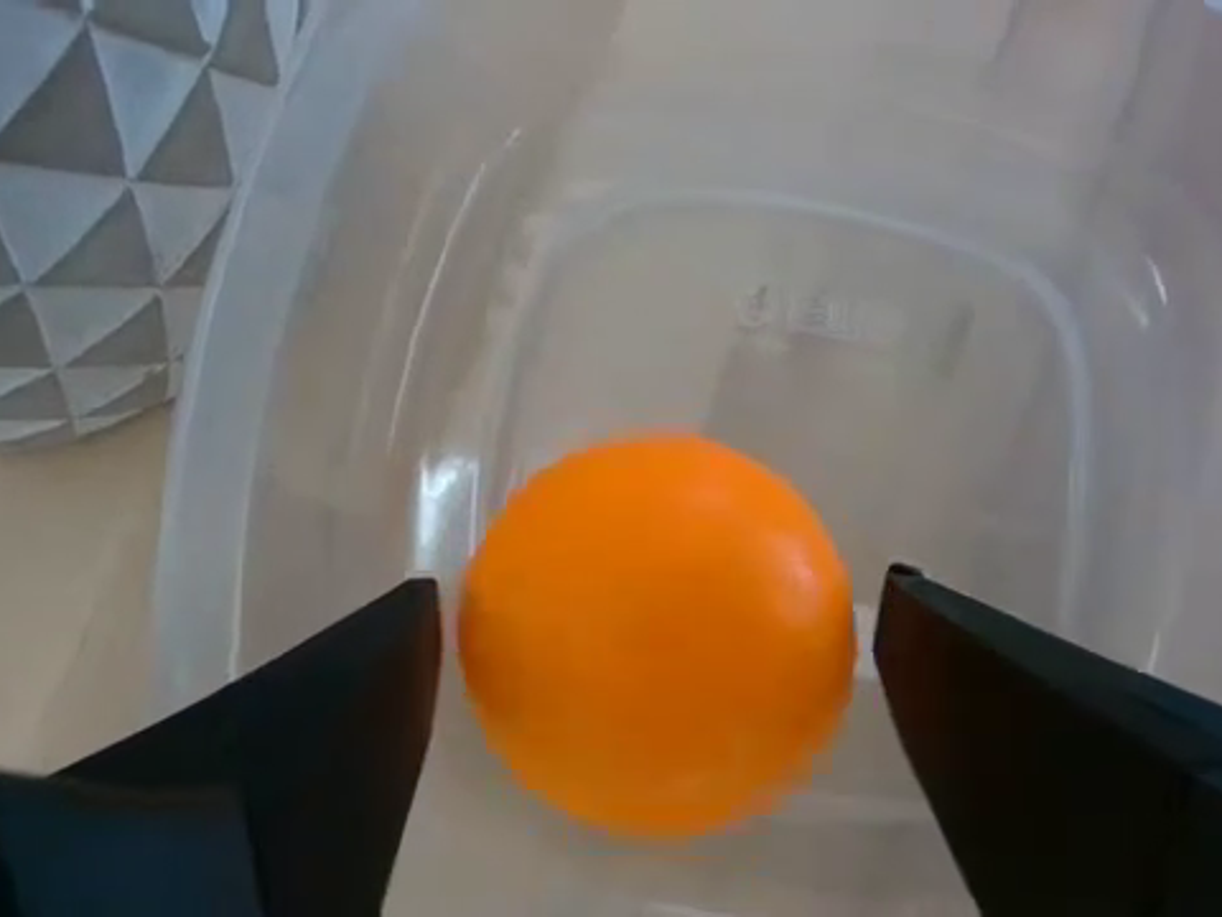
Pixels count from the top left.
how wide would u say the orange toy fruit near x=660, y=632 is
Somewhere near 1.7 inches.
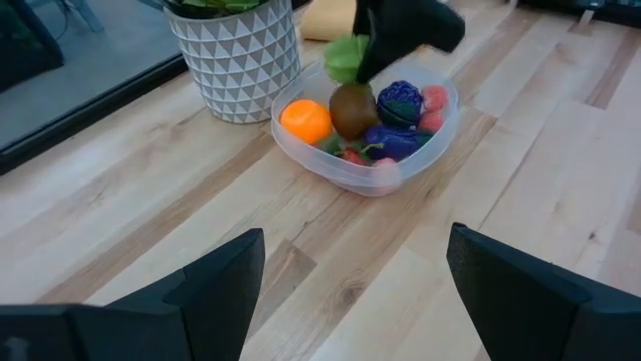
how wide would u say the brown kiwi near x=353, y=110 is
Somewhere near 1.8 inches.
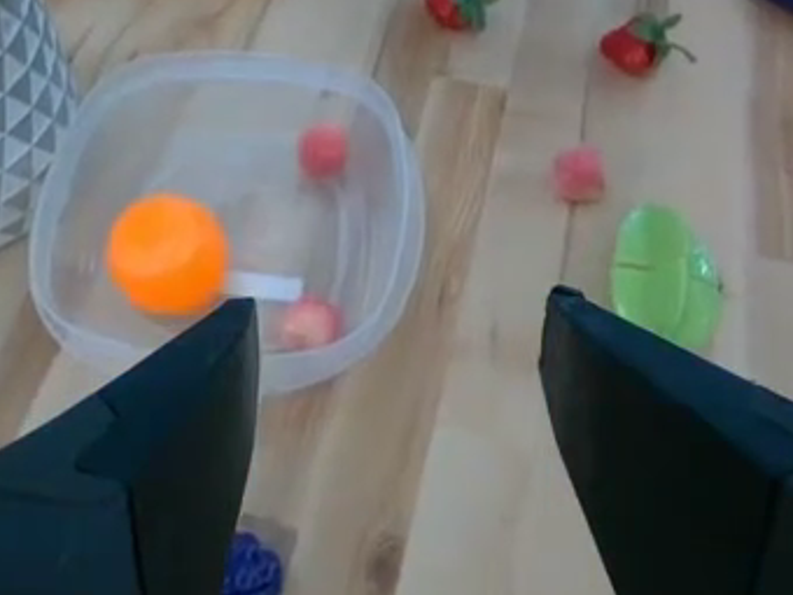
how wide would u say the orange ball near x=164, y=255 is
Somewhere near 2.1 inches.
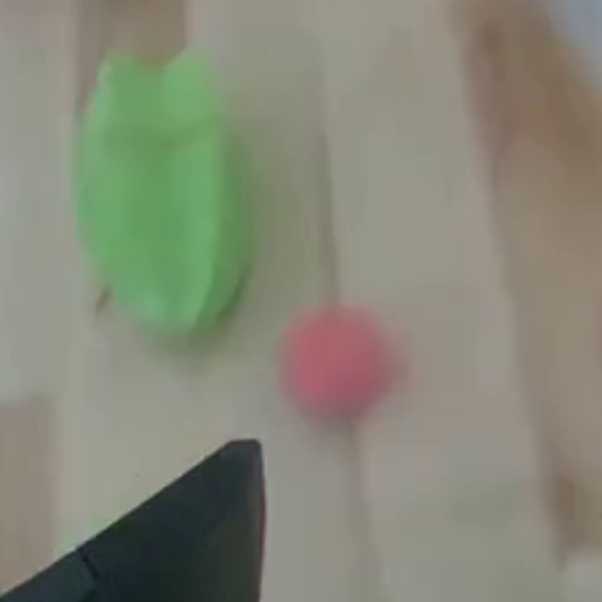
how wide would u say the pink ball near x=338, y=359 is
Somewhere near 1.1 inches.
